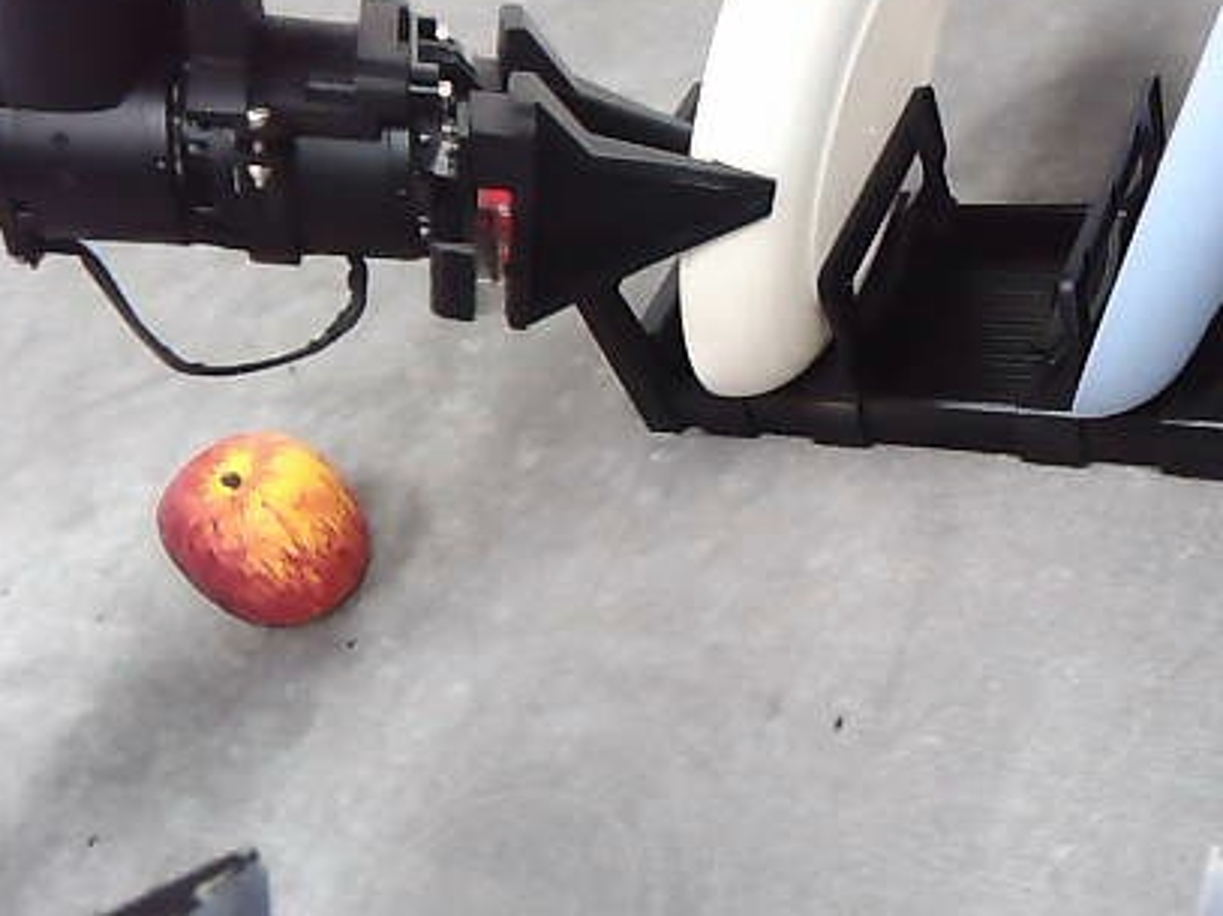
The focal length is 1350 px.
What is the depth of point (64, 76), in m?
0.314
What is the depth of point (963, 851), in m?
0.400
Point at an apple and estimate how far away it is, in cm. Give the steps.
Location: (265, 527)
Endpoints: (193, 455), (341, 604)
Size in the image = sqrt((341 - 193)**2 + (604 - 455)**2) = 210 px
True size ~ 8.0 cm
Distance from the camera = focal length * true size / size in the image = 1350 * 8.0 / 210 = 51.4 cm
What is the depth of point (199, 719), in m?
0.540
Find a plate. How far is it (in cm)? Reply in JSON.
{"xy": [818, 118], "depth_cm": 39.7}
